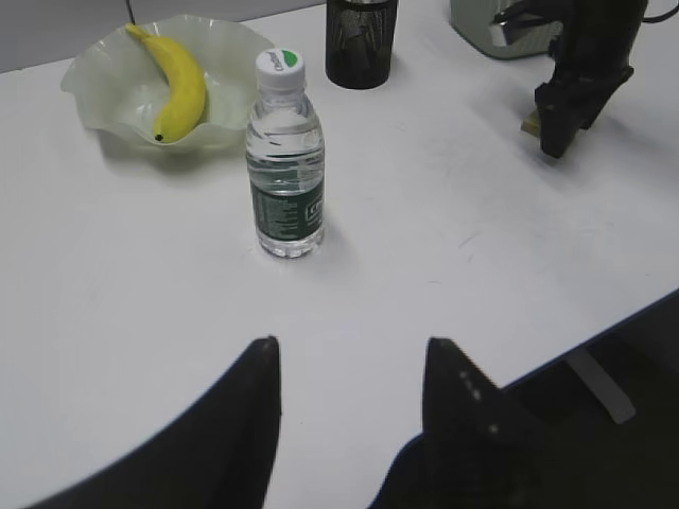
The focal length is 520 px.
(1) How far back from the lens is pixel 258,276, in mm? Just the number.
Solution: 430
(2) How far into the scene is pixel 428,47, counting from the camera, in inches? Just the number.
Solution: 26.5
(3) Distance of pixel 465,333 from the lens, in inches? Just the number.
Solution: 15.8
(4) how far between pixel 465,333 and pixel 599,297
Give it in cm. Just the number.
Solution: 12.1
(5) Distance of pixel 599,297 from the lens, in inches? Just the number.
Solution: 16.9
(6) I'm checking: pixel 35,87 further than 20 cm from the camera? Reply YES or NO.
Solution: YES
